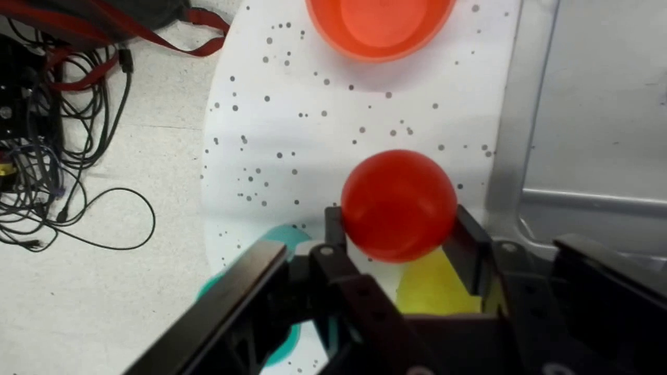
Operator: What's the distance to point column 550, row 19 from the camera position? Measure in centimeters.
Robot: Approximately 17.2 cm.
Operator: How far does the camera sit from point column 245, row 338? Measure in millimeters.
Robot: Depth: 95 mm.
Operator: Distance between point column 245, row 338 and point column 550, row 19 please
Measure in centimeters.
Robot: I get 18.2 cm.
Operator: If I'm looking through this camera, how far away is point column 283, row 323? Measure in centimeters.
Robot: I'd estimate 11.8 cm.
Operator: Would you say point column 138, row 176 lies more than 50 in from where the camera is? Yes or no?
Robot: no
